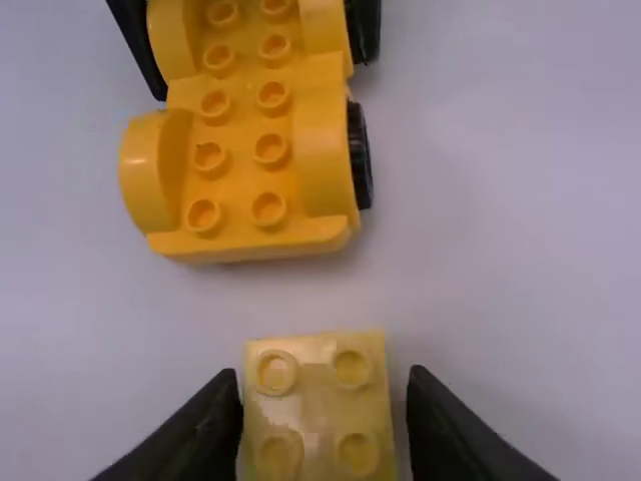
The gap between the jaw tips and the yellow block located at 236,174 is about 2.3 inches.
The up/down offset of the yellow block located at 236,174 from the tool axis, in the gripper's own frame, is 1.8 inches up.
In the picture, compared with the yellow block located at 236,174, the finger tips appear lower.
